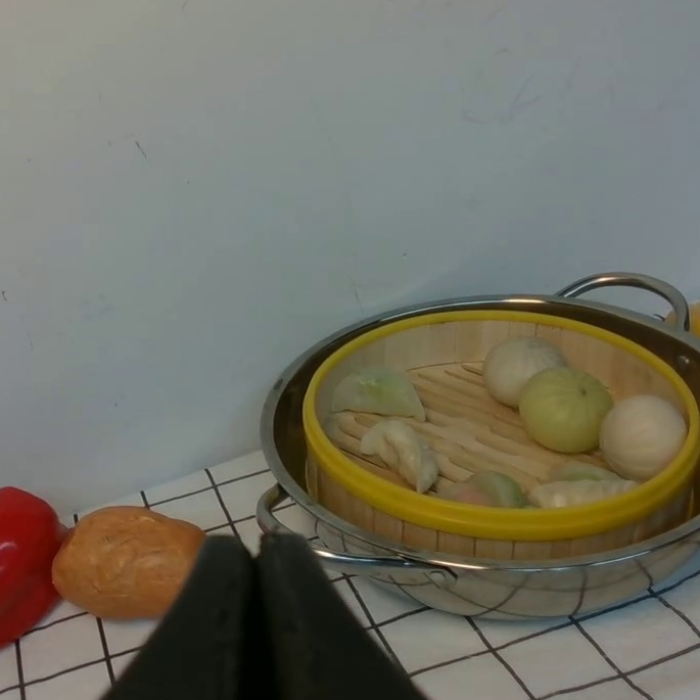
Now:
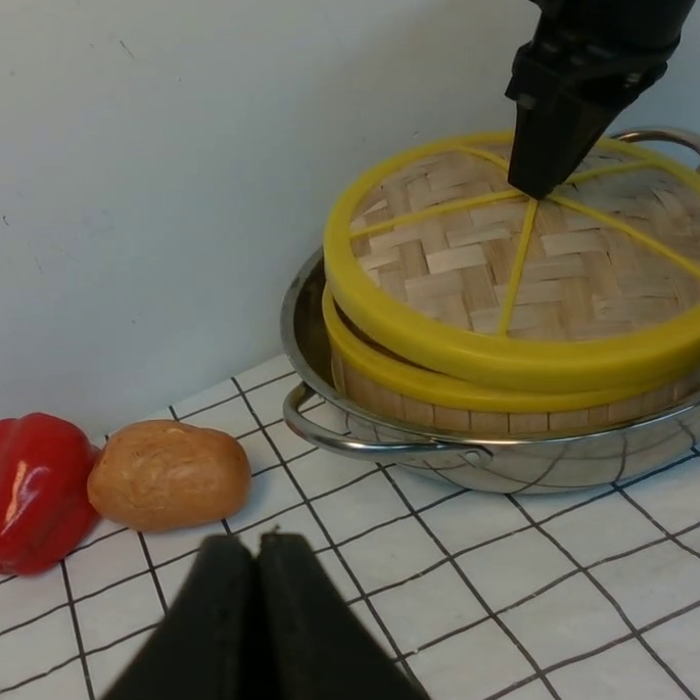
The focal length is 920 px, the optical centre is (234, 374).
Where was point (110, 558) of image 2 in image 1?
[67, 642]
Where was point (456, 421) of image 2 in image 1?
[423, 540]
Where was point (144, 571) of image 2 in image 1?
[99, 660]
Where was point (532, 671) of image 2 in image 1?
out of view
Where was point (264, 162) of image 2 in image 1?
[259, 267]
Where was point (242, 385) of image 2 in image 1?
[215, 478]
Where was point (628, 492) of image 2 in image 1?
[584, 626]
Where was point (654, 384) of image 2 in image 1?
[616, 523]
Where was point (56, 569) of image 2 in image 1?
[10, 649]
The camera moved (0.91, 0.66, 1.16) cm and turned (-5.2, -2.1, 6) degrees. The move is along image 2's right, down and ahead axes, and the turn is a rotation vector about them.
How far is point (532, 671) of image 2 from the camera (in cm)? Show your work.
Same point in image 1: out of view, so can't triangulate
Depth by eye ≈ 40.4 cm
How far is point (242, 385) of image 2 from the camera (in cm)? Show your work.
Same point in image 1: (215, 478)
Lens distortion: small
With the camera's turn undone = (215, 478) rotated by (5.2, 2.1, -6) degrees = (255, 394)
Shift in x = 255 - 242 = 13 px
Pixels from centre = 255 - 234 = 21 px
Depth = (focal length × move right - pixels from centre × move ahead) / shift = (920 × 0.91 - 21 × 1.16) / 13 = (837.2 - 24.36) / 13 = 812.84 / 13 = 62.5 cm
